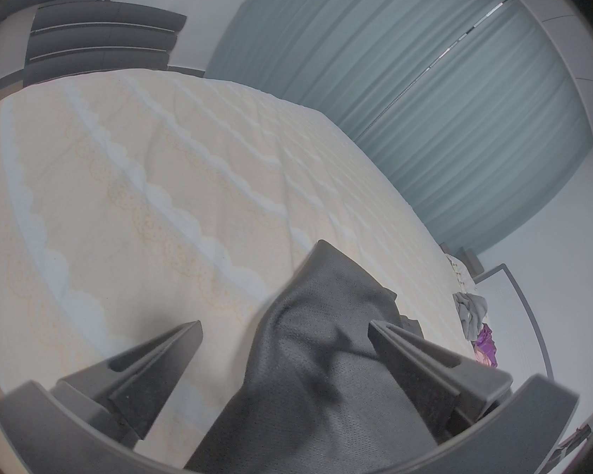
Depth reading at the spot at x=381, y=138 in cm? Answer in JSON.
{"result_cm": 129.7}

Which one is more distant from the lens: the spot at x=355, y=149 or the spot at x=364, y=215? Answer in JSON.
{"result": "spot at x=355, y=149"}

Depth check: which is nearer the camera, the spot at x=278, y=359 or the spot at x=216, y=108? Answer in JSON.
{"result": "spot at x=278, y=359"}

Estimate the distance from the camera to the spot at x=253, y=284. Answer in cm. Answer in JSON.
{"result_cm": 11.5}

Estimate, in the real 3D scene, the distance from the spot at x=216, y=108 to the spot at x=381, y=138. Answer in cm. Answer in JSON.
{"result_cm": 147.3}

